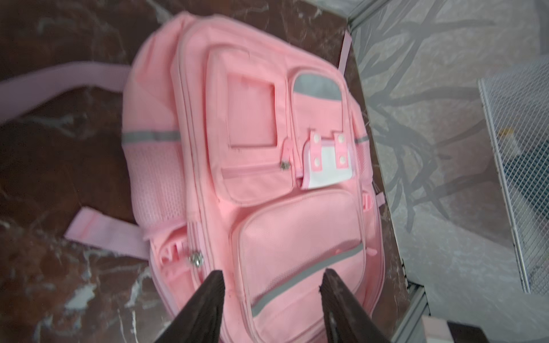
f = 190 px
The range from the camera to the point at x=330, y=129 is 310 millimetres.
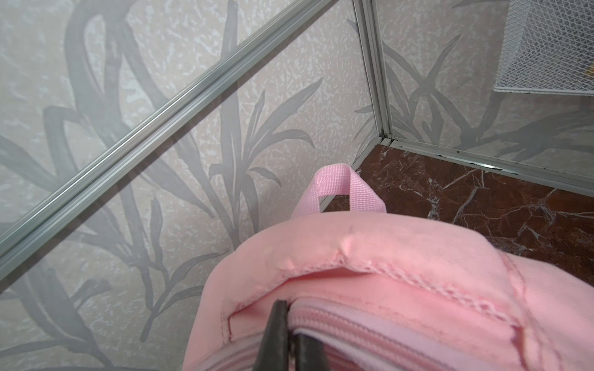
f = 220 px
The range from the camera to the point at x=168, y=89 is 323 millimetres.
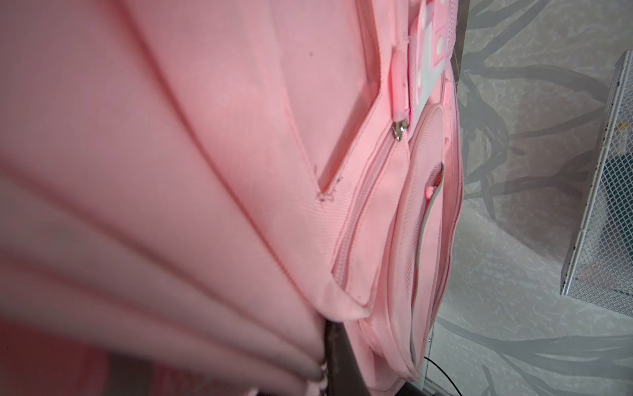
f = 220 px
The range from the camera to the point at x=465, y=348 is 575 millimetres.
